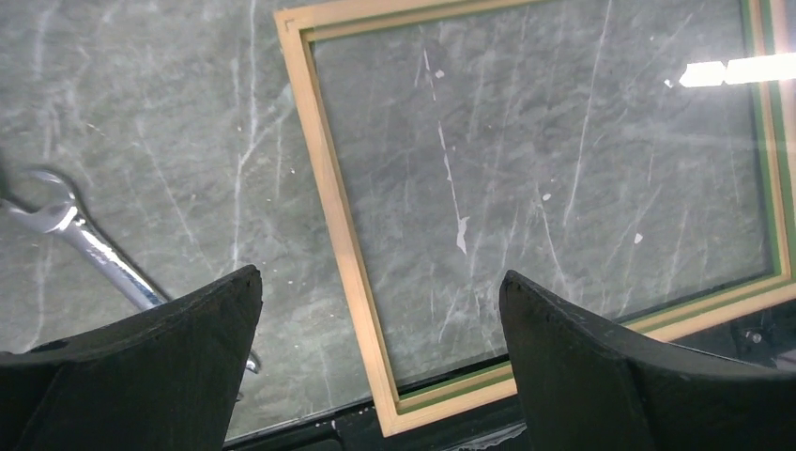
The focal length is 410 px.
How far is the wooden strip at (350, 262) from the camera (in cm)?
31.6
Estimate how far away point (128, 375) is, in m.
0.075
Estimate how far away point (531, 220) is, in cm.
36.3
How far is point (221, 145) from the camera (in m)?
0.308
